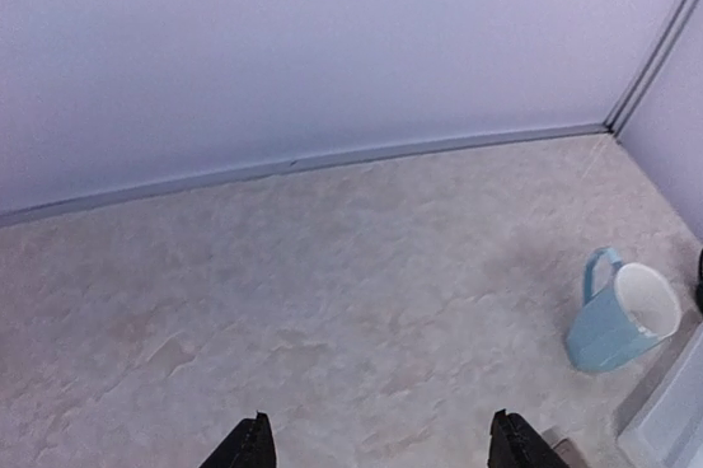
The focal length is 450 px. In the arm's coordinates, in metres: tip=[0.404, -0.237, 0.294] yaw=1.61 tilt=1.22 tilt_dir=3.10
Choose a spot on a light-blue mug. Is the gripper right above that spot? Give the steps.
Light-blue mug: pixel (623, 319)
Where the gripper would land: below the image
Error right in the image: about 0.263 m
Error up in the image: about 0.145 m
Image right, in the arm's axes = (cos(yaw), sin(yaw)) = (cos(1.61), sin(1.61)) = (-0.039, 0.999)
Image up, in the arm's axes = (-sin(yaw), cos(yaw)) = (-0.999, -0.039)
Move = error right * image right + error up * image up = 0.263 * (-0.039, 0.999) + 0.145 * (-0.999, -0.039) = (-0.155, 0.257) m
Target = tip + move = (0.404, -0.237) + (-0.155, 0.257) = (0.249, 0.020) m
Distance to move = sqrt((-0.155)^2 + 0.257^2) = 0.300 m
Lined up (within 0.02 m)? 0.300 >= 0.02, so no
